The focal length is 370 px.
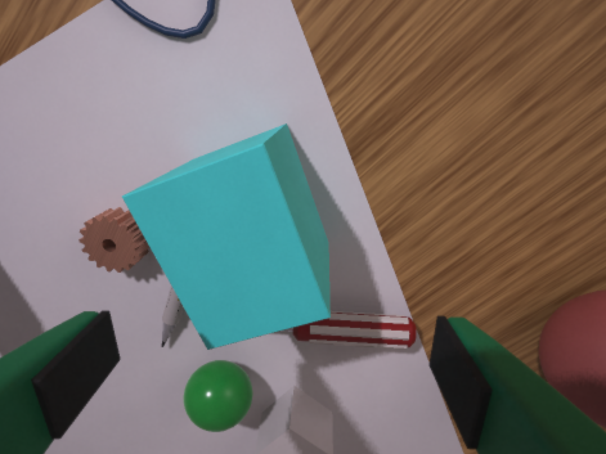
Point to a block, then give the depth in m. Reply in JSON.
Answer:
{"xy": [239, 239], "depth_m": 0.128}

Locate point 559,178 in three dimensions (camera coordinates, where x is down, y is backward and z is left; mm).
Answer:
(-24, -190, -130)

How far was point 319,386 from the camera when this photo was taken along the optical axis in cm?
24.4

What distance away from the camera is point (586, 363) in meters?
0.166

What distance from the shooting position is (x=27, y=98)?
191mm

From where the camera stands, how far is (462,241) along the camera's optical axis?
0.204 m

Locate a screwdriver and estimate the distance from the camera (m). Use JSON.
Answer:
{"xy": [359, 331], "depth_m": 0.205}

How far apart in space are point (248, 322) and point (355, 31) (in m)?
0.137

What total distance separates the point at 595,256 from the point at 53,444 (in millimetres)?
403

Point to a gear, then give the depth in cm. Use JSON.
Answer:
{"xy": [119, 232], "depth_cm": 19.5}

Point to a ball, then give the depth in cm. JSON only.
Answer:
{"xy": [218, 395], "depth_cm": 20.5}

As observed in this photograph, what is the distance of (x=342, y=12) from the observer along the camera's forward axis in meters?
0.172

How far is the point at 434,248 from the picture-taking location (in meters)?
0.206

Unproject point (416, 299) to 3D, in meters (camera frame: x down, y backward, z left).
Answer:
(0.044, -0.218, -0.068)

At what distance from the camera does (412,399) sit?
0.798ft

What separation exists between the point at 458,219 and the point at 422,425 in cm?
15.4

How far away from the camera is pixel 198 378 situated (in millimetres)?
212
